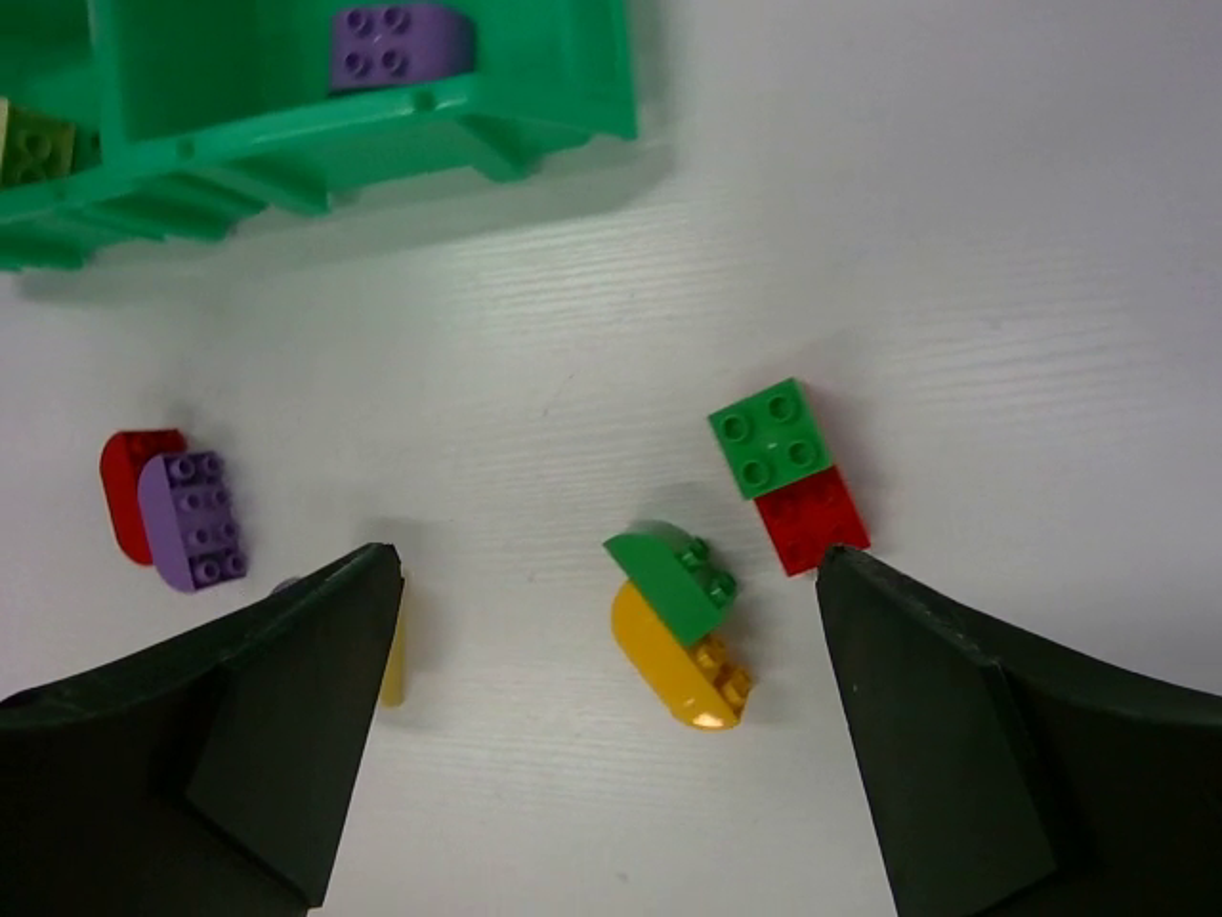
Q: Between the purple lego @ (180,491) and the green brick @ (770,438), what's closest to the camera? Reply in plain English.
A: Of the purple lego @ (180,491) and the green brick @ (770,438), nearest the camera position is the green brick.
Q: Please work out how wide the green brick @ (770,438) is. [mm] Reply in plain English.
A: The physical width of the green brick @ (770,438) comes out to 30 mm.
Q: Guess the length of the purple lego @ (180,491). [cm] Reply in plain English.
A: From one end to the other, the purple lego @ (180,491) is roughly 6.2 cm.
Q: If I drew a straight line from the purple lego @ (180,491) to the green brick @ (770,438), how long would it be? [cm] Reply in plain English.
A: The green brick @ (770,438) lies at a distance from the purple lego @ (180,491) of about 26.1 cm.
